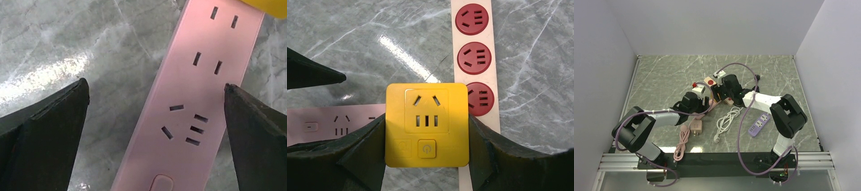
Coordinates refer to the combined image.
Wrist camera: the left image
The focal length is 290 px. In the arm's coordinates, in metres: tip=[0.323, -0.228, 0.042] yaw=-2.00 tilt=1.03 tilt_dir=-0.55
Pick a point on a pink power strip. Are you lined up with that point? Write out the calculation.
Pink power strip: at (182, 155)
Spot straight below the gripper: (155, 88)
Offset right in the picture ~ 0.014 m
Offset up in the picture ~ -0.033 m
Picture right, in the arm's axes = (cos(yaw), sin(yaw)) = (cos(-2.00), sin(-2.00)) = (-0.416, -0.909)
Picture up, in the arm's axes = (-sin(yaw), cos(yaw)) = (0.909, -0.416)
Move = offset right * picture right + offset up * picture up = 0.014 * (-0.416, -0.909) + (-0.033) * (0.909, -0.416) = (-0.036, 0.001) m
Target = tip + move = (0.323, -0.228) + (-0.036, 0.001) = (0.287, -0.227) m
Length of the move = sqrt((-0.036)**2 + 0.001**2) = 0.036 m
Lined up (within 0.02 m)? 0.036 >= 0.02, so no
